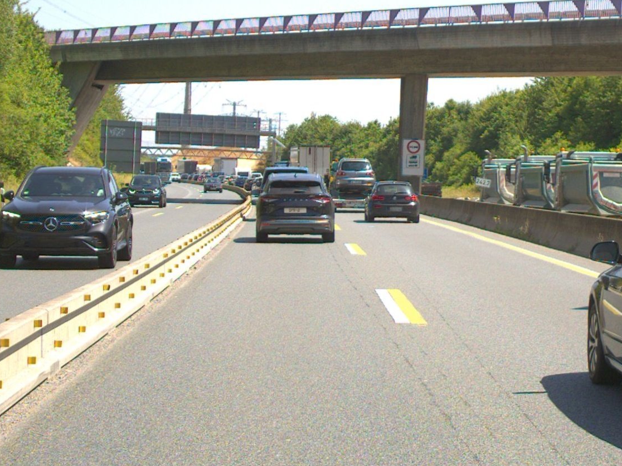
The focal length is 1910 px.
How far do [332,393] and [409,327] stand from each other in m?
5.78

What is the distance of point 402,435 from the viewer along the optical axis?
11.3m

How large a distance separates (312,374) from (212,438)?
363 cm

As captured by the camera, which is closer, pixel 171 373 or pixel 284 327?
pixel 171 373

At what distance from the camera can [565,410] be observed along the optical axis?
41.3ft

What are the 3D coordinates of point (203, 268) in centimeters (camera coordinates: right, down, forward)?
(-166, 55, 2943)

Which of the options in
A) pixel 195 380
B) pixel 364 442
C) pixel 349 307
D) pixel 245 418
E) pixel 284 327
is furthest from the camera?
pixel 349 307

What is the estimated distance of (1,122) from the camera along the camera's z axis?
232ft

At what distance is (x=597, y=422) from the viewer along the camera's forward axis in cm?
1197

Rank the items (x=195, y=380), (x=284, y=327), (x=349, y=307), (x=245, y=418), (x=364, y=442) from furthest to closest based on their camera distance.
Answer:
(x=349, y=307) → (x=284, y=327) → (x=195, y=380) → (x=245, y=418) → (x=364, y=442)

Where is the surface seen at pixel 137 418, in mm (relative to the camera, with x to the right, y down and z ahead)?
(-1083, 1148, 11941)

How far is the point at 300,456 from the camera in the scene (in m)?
10.4

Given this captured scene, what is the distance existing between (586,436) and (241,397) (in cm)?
271

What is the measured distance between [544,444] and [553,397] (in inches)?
96.1

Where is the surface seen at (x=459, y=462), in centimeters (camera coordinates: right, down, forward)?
(80, 123, 1031)

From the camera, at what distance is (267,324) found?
19.4 m

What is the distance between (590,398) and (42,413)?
153 inches

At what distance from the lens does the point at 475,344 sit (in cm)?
1725

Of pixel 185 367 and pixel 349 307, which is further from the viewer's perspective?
pixel 349 307

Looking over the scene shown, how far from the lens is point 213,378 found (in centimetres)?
1427

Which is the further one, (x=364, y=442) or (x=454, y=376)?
(x=454, y=376)

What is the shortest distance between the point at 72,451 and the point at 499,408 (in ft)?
11.0

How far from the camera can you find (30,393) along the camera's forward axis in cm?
1229
